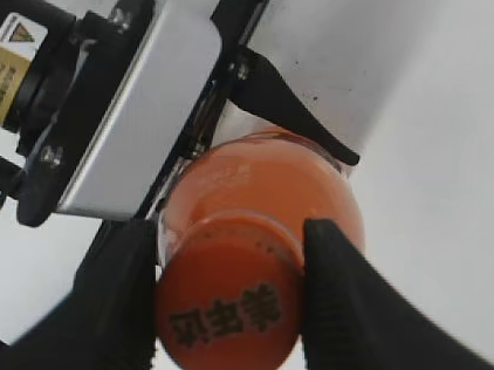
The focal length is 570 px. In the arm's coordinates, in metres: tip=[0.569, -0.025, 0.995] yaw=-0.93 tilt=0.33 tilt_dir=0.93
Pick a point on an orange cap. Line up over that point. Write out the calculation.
Orange cap: pixel (230, 315)
Going straight down, the gripper lands at: (232, 264)
Error right in the image ≈ 0.001 m
Error up in the image ≈ -0.004 m
Image right, in the arm's axes = (cos(yaw), sin(yaw)) = (cos(-0.93), sin(-0.93)) = (0.598, -0.802)
Image up, in the arm's axes = (-sin(yaw), cos(yaw)) = (0.802, 0.598)
Move = error right · image right + error up · image up = 0.001 · (0.598, -0.802) + (-0.004) · (0.802, 0.598) = (-0.003, -0.003) m
Target = tip + move = (0.569, -0.025) + (-0.003, -0.003) = (0.566, -0.028) m
Length of the move = √((-0.003)² + (-0.003)²) = 0.004 m
Lined up before the move (within 0.02 m)? 0.004 < 0.02, so yes
